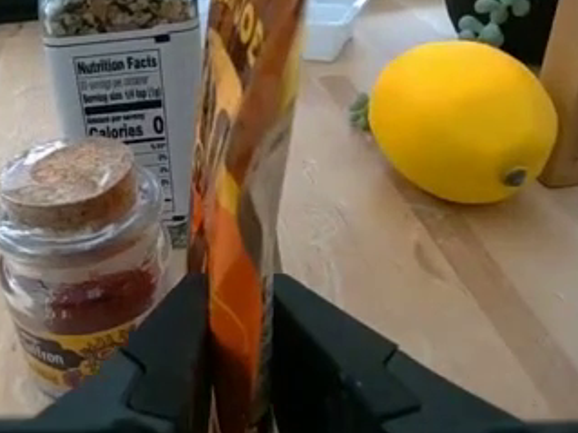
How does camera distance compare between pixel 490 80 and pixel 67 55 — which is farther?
pixel 490 80

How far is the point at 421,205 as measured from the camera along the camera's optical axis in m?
0.213

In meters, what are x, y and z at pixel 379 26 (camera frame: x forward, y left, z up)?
(0.373, -0.054, 0.117)

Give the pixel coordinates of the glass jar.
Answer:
[77,274]

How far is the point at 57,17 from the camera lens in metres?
0.143

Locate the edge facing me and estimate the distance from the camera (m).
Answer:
(240, 317), 0.085 m

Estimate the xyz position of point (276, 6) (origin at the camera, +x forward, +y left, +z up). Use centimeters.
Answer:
(7.7, 0.2, 2.7)

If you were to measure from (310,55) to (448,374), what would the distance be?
21.8 centimetres

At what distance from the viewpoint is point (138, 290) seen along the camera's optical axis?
12.6 cm

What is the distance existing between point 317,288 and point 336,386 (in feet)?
0.348

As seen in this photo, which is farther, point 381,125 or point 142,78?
point 381,125

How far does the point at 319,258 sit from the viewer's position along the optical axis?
189 millimetres

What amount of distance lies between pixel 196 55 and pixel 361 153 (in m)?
0.102

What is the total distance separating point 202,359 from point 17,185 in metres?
0.065

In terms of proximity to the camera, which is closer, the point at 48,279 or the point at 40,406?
the point at 48,279

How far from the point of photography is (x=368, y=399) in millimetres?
65

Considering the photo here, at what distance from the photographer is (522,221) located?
0.207 m

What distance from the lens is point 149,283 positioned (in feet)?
0.421

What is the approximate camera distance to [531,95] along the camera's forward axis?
19.3 centimetres
